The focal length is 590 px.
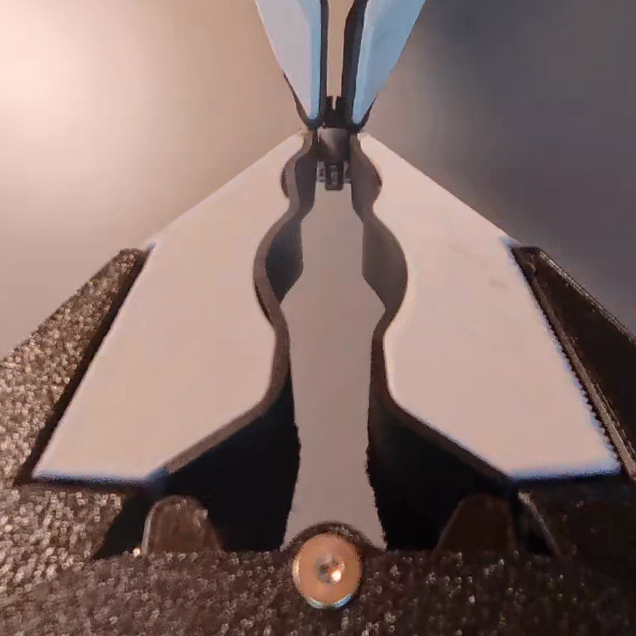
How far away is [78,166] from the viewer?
225 millimetres

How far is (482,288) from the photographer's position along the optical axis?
0.088m

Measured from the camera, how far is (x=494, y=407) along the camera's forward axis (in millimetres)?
74

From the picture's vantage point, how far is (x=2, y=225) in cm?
22.3
